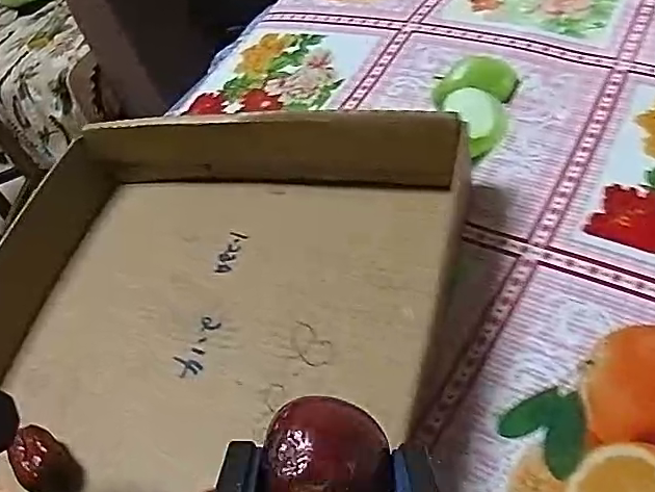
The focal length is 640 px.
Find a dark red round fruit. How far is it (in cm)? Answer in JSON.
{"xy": [324, 446], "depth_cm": 10.9}
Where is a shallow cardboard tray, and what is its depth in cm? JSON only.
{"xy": [191, 273], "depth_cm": 27.6}
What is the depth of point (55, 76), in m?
1.50
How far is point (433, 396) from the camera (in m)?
0.21
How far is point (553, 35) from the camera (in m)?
0.30
